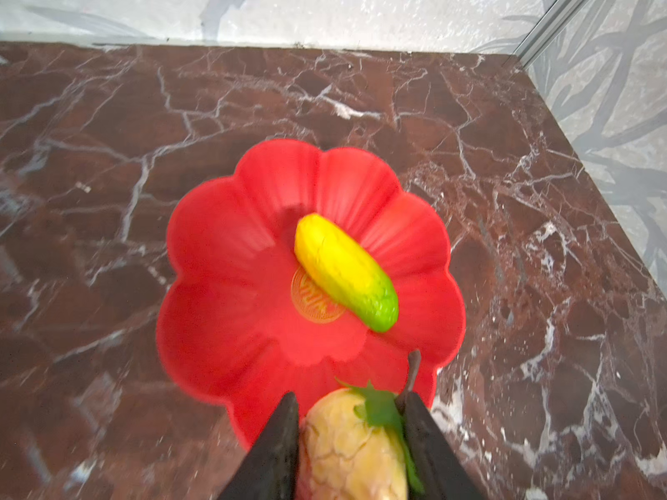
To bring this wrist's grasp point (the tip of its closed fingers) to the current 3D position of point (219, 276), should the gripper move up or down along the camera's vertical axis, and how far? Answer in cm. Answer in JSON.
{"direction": "up", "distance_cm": 3.0}

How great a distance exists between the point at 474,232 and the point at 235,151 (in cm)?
30.4

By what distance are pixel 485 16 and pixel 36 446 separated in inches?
29.07

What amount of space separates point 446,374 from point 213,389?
8.64 inches

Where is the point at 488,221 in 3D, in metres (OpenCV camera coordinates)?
(0.214, -0.037, 0.372)

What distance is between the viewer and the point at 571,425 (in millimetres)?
302

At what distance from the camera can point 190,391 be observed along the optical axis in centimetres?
18.4

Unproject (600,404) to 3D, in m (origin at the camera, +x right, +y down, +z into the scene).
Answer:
(0.326, 0.177, 0.322)

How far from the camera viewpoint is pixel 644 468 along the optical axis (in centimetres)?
30.9

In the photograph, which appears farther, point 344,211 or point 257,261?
point 344,211

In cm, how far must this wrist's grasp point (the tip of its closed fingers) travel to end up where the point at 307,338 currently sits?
16.8

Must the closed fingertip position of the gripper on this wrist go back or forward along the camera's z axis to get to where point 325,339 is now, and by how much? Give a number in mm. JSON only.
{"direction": "forward", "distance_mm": 168}

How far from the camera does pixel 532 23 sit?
0.518 metres

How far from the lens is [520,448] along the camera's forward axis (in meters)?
0.278

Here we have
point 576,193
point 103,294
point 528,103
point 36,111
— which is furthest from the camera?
point 528,103

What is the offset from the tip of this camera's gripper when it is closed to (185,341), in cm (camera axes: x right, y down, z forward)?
(-10.6, 0.7, 10.4)

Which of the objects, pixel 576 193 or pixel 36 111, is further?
pixel 576 193

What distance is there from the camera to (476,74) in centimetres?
48.0

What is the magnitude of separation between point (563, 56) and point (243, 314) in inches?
28.43

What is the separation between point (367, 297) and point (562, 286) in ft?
1.045

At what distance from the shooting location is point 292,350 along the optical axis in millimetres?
252

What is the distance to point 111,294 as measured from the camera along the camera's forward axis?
0.774 feet

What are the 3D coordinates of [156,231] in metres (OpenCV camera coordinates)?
(-0.156, -0.015, 0.259)

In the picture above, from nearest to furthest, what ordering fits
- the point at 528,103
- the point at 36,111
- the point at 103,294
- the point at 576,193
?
the point at 103,294
the point at 36,111
the point at 576,193
the point at 528,103

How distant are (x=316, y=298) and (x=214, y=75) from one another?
0.266 metres

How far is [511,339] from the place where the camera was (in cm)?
31.9

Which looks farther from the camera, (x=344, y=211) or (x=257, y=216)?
(x=344, y=211)
